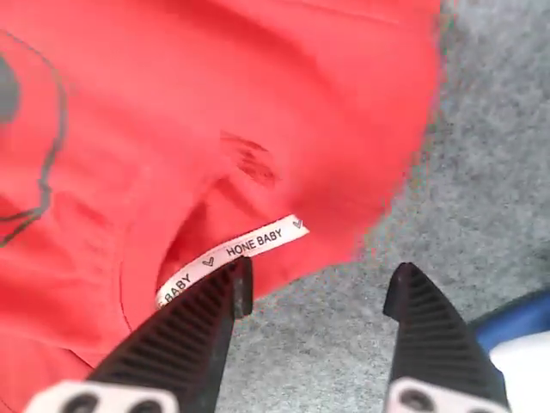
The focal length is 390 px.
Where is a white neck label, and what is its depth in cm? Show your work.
Position in the image: (229, 249)
Opposite edges: (157, 292), (301, 220)
Span in the image = √((301 - 157)² + (292 - 220)²) = 161 px
Real span ≈ 7.3 cm
Depth = focal length · real span / span in the image = 390 · 7.3 / 161 = 17.7 cm
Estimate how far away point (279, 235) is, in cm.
16.8
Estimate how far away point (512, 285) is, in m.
0.17
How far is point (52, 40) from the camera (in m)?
0.14
